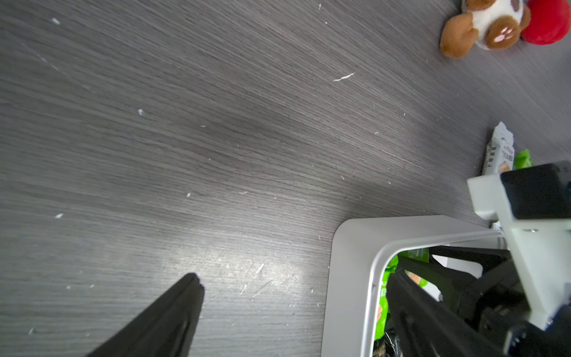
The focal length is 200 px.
Please say if the white packet at (498, 162) is on the left or right of the tool. right
How far must the end effector move forward until its tips are level with the white packet at (498, 162)? Use inches. 7.2
